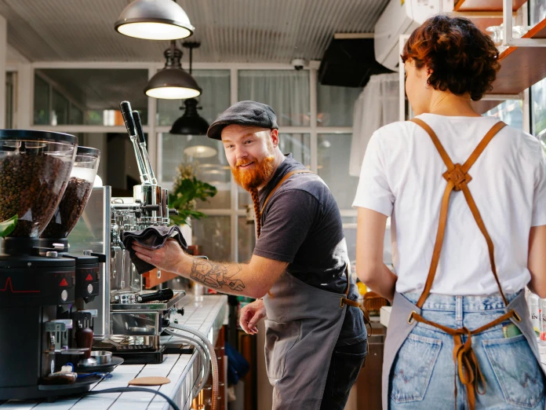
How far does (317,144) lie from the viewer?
6542mm

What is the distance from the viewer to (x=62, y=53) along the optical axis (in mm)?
6305

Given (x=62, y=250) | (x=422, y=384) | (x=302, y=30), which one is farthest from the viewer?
(x=302, y=30)

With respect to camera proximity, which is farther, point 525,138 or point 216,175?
point 216,175

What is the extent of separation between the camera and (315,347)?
5.74 ft

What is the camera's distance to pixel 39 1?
502 centimetres

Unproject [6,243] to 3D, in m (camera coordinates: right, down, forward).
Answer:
(-0.56, 0.08, 1.33)

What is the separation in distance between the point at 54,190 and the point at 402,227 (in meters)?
0.75

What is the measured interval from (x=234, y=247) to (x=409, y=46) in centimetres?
533

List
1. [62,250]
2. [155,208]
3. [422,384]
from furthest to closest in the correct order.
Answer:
[155,208], [62,250], [422,384]

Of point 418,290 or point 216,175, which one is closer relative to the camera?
point 418,290

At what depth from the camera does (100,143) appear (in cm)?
652

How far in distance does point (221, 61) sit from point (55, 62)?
1722 millimetres

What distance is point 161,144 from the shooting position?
259 inches

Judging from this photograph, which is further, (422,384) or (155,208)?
(155,208)

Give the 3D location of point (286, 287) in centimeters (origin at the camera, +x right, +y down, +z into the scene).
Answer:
(4, 24, 180)

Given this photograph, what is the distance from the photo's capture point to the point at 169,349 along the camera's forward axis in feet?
6.07

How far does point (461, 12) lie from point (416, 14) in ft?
2.99

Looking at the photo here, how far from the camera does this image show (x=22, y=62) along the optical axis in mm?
6519

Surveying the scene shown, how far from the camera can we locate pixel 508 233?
116cm

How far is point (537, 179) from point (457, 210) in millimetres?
184

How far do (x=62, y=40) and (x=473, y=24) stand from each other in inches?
212

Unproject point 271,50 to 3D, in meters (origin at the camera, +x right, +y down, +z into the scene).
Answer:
(-0.02, -1.54, 6.26)
